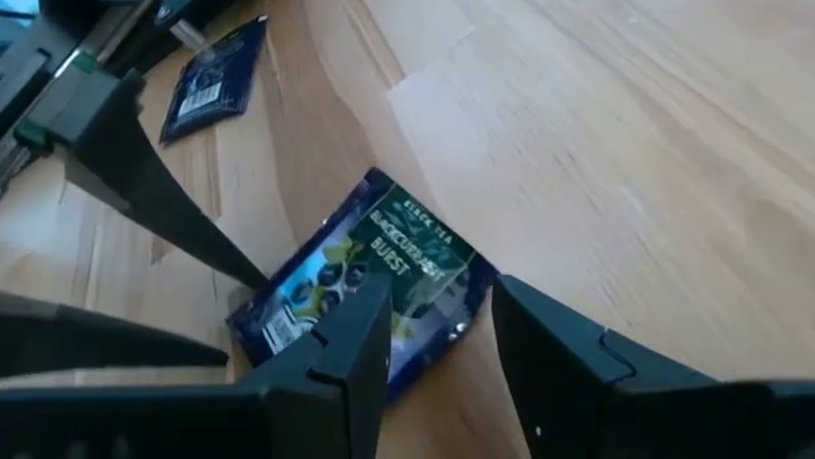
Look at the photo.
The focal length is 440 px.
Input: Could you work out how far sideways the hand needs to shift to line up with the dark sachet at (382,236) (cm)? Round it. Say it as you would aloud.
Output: Left by two centimetres.
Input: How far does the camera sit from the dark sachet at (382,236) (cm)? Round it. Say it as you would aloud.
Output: Fourteen centimetres.
